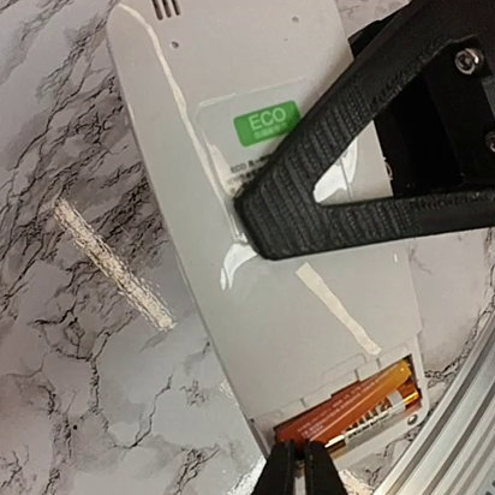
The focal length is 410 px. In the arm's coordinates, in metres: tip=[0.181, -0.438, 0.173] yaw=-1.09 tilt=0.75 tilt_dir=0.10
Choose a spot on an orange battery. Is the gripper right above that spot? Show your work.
Orange battery: pixel (329, 418)
Spot straight below the gripper: (294, 454)
Gap right in the picture ≈ 0.010 m
Gap up in the picture ≈ 0.009 m
Picture right, in the arm's axes = (cos(yaw), sin(yaw)) = (cos(-1.09), sin(-1.09)) = (0.462, -0.887)
Picture up, in the arm's axes = (-sin(yaw), cos(yaw)) = (0.887, 0.462)
Move = gap right * picture right + gap up * picture up = 0.010 * (0.462, -0.887) + 0.009 * (0.887, 0.462) = (0.013, -0.005) m
New position = tip + move = (0.181, -0.438) + (0.013, -0.005) = (0.194, -0.443) m
Distance to move = sqrt(0.013^2 + (-0.005)^2) = 0.014 m
Lined up (within 0.02 m)? 0.014 < 0.02, so yes
